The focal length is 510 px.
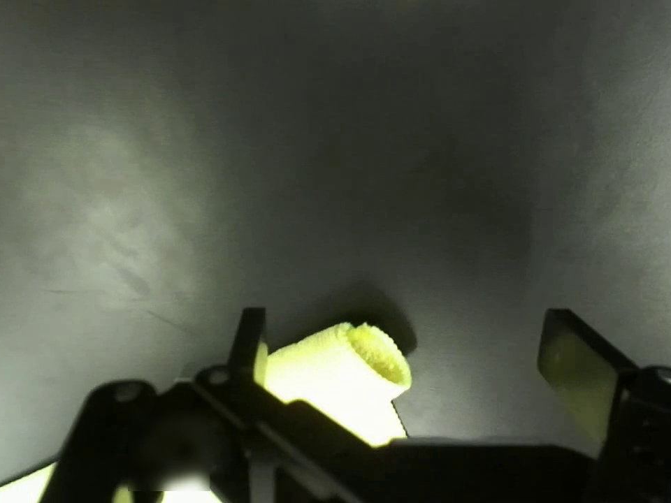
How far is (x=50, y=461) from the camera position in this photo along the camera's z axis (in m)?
0.304

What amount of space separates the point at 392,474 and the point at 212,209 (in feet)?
0.568

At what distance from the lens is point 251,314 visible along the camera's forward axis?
14.7 cm

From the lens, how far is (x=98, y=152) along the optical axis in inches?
9.13

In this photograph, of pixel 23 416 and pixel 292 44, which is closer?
pixel 292 44

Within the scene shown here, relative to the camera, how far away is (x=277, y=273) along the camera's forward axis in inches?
9.15

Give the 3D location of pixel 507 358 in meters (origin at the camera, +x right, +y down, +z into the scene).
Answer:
(0.073, 0.046, 0.223)

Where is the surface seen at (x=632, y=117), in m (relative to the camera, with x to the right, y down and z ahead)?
(0.103, -0.047, 0.184)

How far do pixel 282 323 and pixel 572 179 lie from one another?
0.446ft

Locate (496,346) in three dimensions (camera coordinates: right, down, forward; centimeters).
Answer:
(6.8, 4.0, 22.2)

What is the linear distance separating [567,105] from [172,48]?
15.5 cm

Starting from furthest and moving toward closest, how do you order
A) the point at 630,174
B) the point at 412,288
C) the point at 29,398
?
1. the point at 29,398
2. the point at 412,288
3. the point at 630,174

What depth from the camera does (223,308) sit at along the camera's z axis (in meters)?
0.245

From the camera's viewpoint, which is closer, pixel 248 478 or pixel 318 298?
pixel 248 478

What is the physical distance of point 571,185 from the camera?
195 millimetres

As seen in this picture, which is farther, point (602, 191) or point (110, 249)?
point (110, 249)

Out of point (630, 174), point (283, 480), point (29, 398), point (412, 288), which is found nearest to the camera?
point (283, 480)

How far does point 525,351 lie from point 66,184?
0.223m

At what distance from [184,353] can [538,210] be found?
0.178 meters

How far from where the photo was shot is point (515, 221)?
0.204m

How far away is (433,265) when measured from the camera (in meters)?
0.216

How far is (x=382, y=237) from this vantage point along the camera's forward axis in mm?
217

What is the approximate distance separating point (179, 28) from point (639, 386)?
199mm
